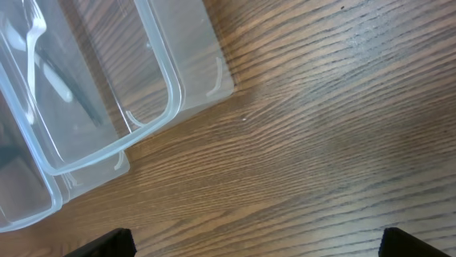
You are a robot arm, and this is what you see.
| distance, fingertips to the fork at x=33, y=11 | 44.7 cm |
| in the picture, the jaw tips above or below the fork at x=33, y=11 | below |
